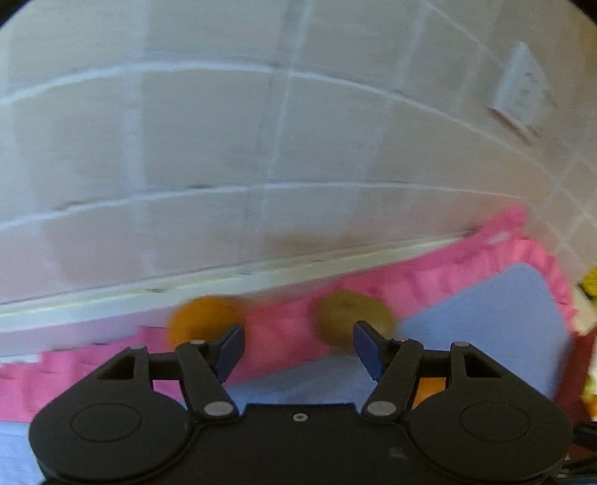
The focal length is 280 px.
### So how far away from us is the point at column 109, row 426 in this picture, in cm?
Maybe 4.5 cm.

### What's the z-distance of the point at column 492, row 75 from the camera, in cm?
It's 16.1 cm away.

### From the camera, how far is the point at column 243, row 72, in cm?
Roughly 11.3 cm from the viewpoint.

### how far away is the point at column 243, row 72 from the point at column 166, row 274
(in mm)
Just about 149 mm.

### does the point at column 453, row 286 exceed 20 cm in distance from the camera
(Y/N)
Y

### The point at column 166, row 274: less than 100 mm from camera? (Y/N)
N

